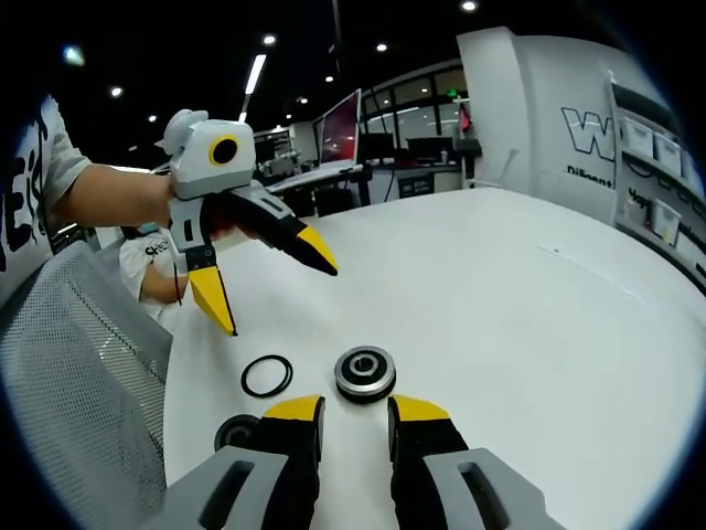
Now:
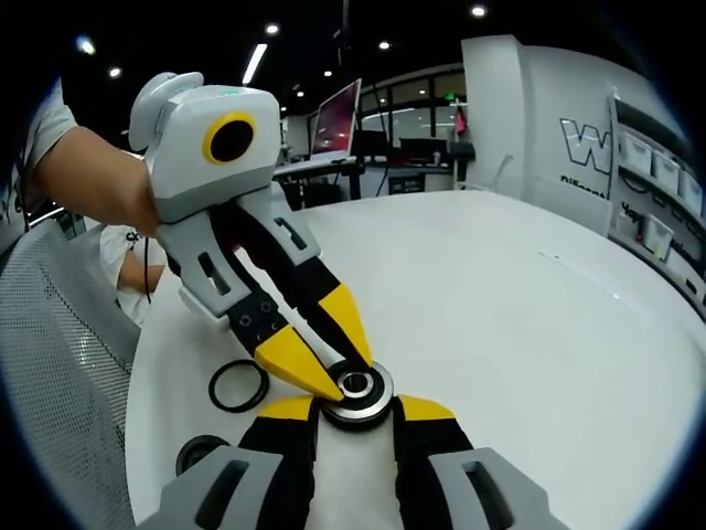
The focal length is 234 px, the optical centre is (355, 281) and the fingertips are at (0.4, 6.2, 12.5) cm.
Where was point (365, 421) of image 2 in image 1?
[372, 394]
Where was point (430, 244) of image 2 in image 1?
[434, 245]
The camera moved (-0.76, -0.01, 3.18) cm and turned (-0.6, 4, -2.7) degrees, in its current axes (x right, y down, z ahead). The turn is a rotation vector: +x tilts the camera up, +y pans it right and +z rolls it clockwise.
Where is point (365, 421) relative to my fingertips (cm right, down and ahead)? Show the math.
Match in image 1: (372, 394)
Lens distortion: too large to triangulate
Depth by eye ~ 10.6 cm
Right of the camera ~ 0.5 cm
Down from the camera ~ 7.3 cm
Offset = (right, down, depth) - fingertips = (0.5, 7.3, 10.6) - (0.4, 6.2, 12.5) = (0.1, 1.1, -1.9) cm
Would closing now pinch that exact spot? maybe
